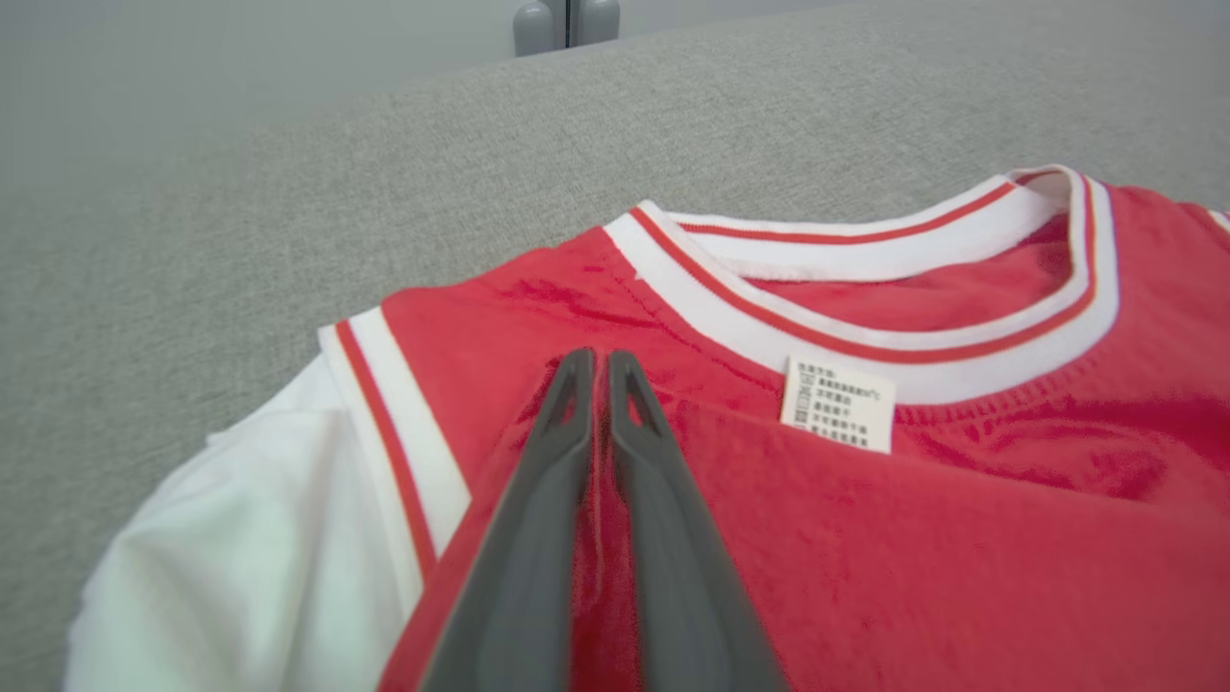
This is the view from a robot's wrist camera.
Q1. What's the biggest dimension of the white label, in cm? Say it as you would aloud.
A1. three centimetres

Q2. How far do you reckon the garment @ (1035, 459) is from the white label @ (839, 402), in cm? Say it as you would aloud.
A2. five centimetres

